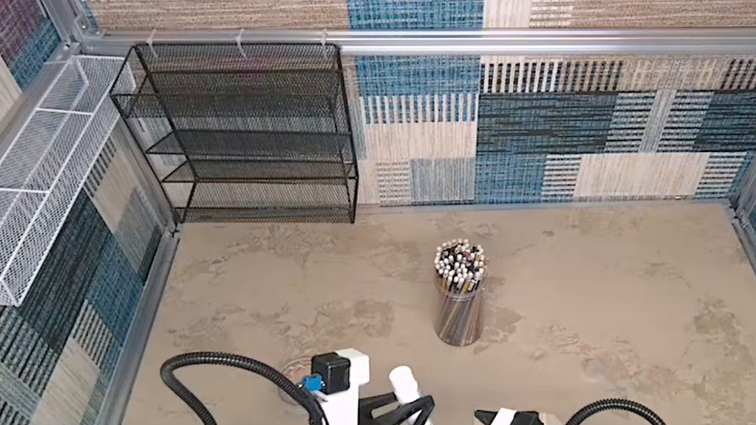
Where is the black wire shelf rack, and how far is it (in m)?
(225, 133), 1.111 m
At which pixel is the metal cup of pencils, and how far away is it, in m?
(459, 264), 0.890 m
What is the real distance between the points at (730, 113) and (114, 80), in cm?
103.4
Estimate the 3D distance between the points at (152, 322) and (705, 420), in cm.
94.5
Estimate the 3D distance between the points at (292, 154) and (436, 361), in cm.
48.5
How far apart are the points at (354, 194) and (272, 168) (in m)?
0.18
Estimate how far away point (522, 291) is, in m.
1.11
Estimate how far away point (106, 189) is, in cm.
104.8
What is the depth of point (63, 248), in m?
0.93
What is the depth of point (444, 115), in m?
1.10
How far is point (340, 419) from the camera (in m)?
0.56
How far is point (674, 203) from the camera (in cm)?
125.8
